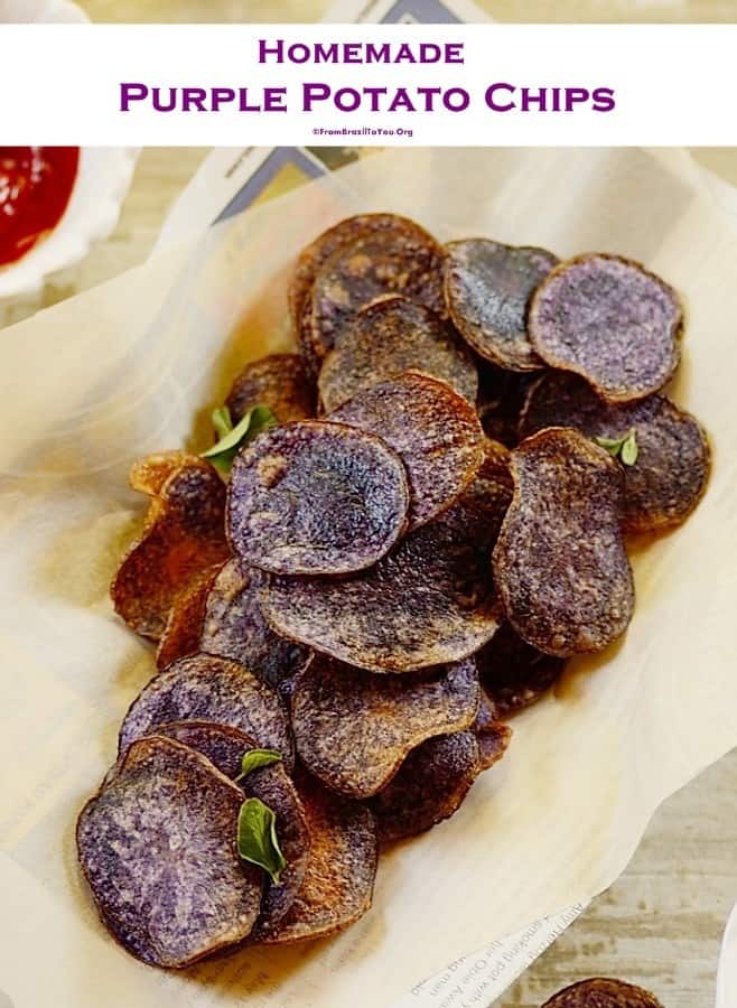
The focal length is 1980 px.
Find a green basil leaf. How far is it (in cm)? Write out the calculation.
Location: (260, 838)
Edges: (246, 799), (276, 884)
Span in the image = sqrt((276 - 246)^2 + (884 - 799)^2) = 90 px
Real span: about 1.9 cm
Depth = focal length * real span / span in the image = 1980 * 1.9 / 90 = 41.8 cm
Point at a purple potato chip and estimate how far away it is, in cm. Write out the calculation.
Location: (168, 857)
Edges: (143, 738), (193, 962)
Span in the image = sqrt((193 - 143)^2 + (962 - 738)^2) = 230 px
Real span: about 5.0 cm
Depth = focal length * real span / span in the image = 1980 * 5.0 / 230 = 43.0 cm
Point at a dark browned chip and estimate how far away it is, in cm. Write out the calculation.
Location: (395, 603)
Edges: (274, 627), (492, 582)
Span in the image = sqrt((492 - 274)^2 + (627 - 582)^2) = 223 px
Real span: about 5.0 cm
Depth = focal length * real span / span in the image = 1980 * 5.0 / 223 = 44.4 cm
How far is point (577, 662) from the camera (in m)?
0.475
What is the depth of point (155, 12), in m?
0.576
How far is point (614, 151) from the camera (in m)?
0.500
